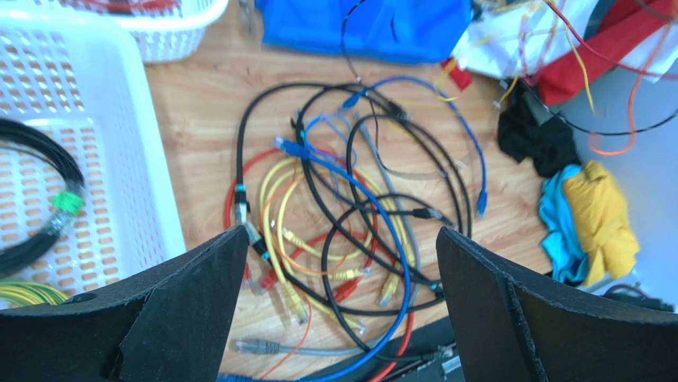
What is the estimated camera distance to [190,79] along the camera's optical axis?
1.340 ft

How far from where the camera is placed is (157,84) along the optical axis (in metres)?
0.389

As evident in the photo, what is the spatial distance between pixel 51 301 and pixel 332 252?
0.258m

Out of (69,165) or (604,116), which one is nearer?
(69,165)

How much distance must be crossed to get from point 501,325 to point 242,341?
11.67 inches

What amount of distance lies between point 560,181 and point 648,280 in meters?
0.265

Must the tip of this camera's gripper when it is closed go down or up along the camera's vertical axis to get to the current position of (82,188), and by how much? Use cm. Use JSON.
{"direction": "up", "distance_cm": 2.5}

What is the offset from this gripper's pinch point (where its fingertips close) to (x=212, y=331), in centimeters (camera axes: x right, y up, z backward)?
(-4.1, -2.5, 3.9)

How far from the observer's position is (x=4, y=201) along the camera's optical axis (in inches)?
11.33

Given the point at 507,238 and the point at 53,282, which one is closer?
the point at 53,282

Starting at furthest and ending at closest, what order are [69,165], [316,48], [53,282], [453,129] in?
[453,129] → [316,48] → [69,165] → [53,282]

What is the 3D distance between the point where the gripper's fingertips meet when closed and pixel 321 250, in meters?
0.259

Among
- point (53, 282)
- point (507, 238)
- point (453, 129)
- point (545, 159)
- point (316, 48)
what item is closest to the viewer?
point (53, 282)

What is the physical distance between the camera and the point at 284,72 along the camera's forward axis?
47.3 cm

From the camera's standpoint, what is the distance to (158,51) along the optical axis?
36.8cm

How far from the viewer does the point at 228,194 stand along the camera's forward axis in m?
0.376

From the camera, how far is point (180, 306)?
8.8 cm

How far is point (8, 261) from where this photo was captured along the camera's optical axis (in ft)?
0.874

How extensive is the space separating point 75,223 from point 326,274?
0.237 meters

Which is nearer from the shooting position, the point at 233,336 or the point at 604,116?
the point at 233,336

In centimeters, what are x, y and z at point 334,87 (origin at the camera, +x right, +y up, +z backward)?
(-1.3, 15.2, -49.0)

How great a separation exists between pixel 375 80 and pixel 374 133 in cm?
10.0

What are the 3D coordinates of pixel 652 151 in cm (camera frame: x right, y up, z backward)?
(54.6, 7.6, -60.1)

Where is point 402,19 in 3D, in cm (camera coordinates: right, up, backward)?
(10.3, 30.6, -60.0)

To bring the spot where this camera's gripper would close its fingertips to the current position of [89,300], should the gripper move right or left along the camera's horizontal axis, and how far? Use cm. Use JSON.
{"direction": "left", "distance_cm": 5.3}

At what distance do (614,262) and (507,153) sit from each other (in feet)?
0.826

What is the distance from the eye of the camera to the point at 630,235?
59.9 centimetres
